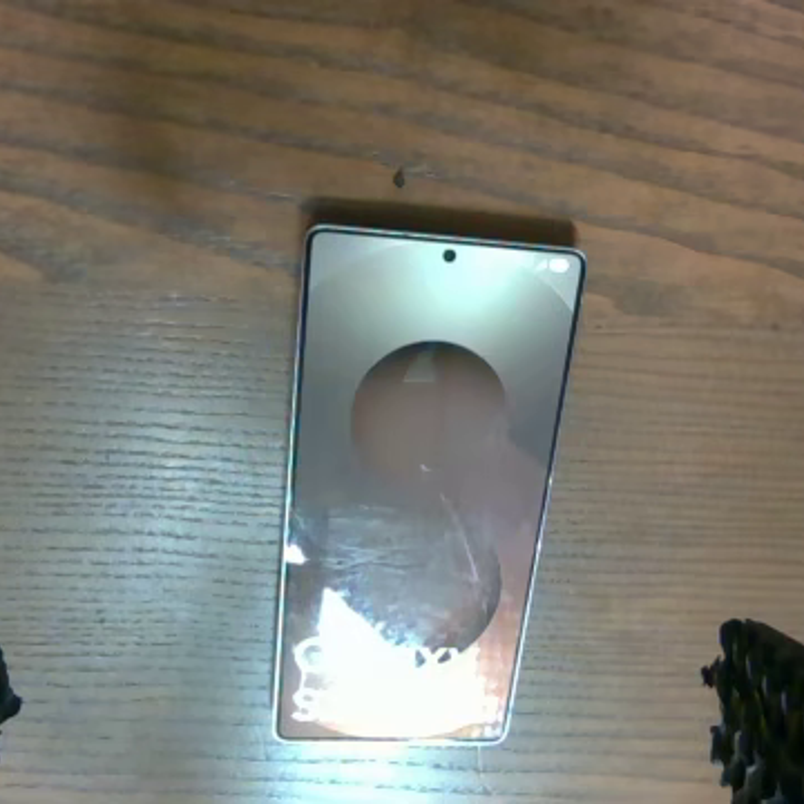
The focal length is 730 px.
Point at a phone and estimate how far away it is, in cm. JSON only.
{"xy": [434, 313], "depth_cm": 20.0}
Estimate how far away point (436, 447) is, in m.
0.21
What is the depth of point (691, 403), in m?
0.23
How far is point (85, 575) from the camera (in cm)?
21.7
